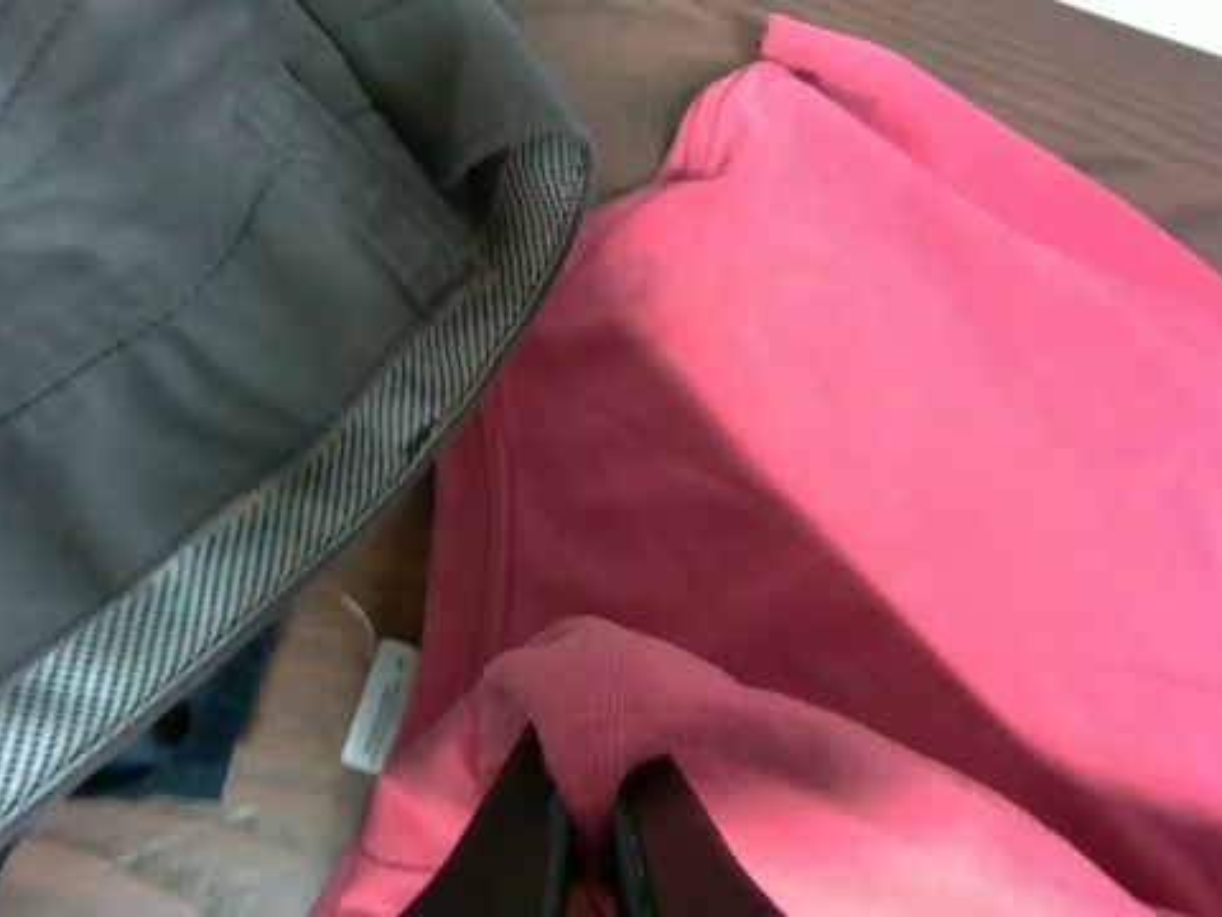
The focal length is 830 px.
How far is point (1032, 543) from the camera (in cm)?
27.4
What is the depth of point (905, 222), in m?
0.28
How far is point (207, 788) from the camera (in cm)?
18.1
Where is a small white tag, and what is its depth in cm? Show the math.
Pixel: (390, 678)
Edge pixels: (360, 770), (403, 642)
Size in pixels = sqrt((403 - 360)^2 + (770 - 642)^2) = 135 px
Actual size: about 3.4 cm
Distance from the camera = focal length * actual size / size in pixels = 830 * 3.4 / 135 = 20.9 cm
